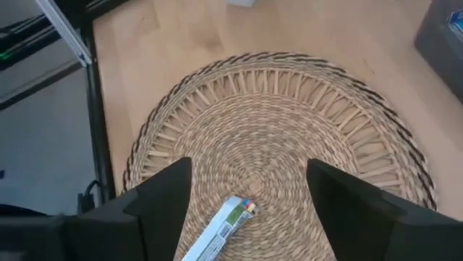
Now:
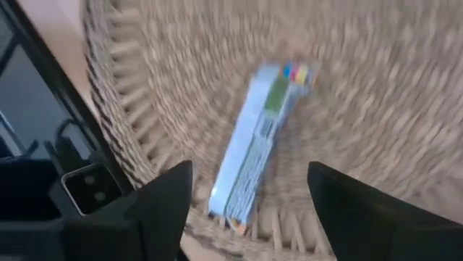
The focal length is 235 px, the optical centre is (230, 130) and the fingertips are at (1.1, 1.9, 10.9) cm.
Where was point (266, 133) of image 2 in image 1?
[223, 234]
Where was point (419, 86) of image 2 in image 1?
[307, 233]
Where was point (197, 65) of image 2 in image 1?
[197, 181]
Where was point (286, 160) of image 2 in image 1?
[232, 255]
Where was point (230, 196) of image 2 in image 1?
out of view
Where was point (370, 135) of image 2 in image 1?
[281, 253]
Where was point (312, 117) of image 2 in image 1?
[252, 232]
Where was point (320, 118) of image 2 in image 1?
[257, 234]
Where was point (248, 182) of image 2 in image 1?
out of view
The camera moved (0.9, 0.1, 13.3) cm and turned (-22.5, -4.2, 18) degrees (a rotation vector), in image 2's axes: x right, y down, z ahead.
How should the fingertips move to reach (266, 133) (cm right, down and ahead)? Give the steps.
Same point in image 1: (223, 234)
Lens distortion: small, but the shift is too small to rely on once the turn is undone
Depth by eye: about 15.5 cm
Right of the camera = (x - centre x) * depth / focal length = (266 - 230) * 15.5 / 235 = 2.4 cm
Down from the camera = (y - centre y) * depth / focal length = (133 - 130) * 15.5 / 235 = 0.2 cm
From the fingertips = (right, down, depth) - fingertips = (2.4, 0.2, 15.5) - (1.1, 1.9, 10.9) = (1.3, -1.7, 4.6) cm
If I closed now, would that point be between the fingertips? no
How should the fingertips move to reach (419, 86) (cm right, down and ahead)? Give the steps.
Same point in image 1: (307, 233)
Lens distortion: small
With the camera's turn undone = (307, 233) rotated by (22.5, 4.2, -18) degrees = (334, 108)
Shift in x = 334 - 419 = -85 px
Pixels from centre = 334 - 230 = 104 px
Depth = (focal length * move right - pixels from centre * move ahead) / shift = (235 * 0.9 - 104 * 13.3) / (-85) = (211.5 - 1383.2) / (-85) = -1171.7 / (-85) = 13.8 cm
Right of the camera: about 11.3 cm
Down from the camera: about -2.6 cm
From the fingertips = (right, down, depth) - fingertips = (11.3, -2.6, 13.8) - (1.1, 1.9, 10.9) = (10.2, -4.5, 2.9) cm
If I closed now, would that point be between the fingertips? no
